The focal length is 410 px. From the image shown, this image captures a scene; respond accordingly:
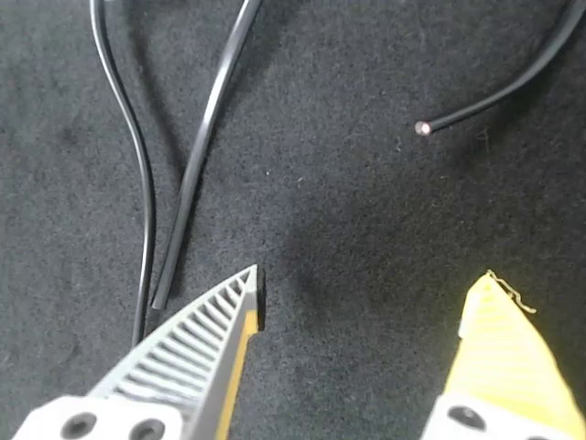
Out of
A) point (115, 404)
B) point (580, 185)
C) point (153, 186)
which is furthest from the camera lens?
point (153, 186)

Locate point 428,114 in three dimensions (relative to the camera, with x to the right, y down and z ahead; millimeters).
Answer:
(44, -34, 133)

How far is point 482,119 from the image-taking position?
5.08 inches

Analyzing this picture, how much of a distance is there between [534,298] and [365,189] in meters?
0.061

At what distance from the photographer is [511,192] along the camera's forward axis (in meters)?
0.128

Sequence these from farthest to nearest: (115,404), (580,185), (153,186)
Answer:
1. (153,186)
2. (580,185)
3. (115,404)

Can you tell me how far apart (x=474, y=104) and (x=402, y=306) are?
0.067 m

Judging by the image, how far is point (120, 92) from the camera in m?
0.153

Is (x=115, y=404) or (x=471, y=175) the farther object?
(x=471, y=175)

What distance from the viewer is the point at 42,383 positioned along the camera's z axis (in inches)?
6.71

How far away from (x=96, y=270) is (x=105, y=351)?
32mm

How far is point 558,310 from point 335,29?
11.3 centimetres

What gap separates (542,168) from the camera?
0.126 m

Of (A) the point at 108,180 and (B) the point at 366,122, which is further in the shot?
(A) the point at 108,180

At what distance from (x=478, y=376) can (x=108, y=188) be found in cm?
14.0

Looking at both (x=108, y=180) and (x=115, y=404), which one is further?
(x=108, y=180)

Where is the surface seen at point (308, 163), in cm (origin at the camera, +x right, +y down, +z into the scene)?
(0.6, -2.0, 14.2)

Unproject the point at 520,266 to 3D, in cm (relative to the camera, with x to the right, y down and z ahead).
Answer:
(7.1, 1.4, 12.8)

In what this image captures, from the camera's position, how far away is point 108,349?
0.163 meters

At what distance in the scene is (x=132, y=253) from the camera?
15.9 centimetres

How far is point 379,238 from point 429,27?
0.226 ft

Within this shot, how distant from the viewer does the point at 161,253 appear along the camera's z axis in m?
0.157

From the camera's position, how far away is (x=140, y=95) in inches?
6.13
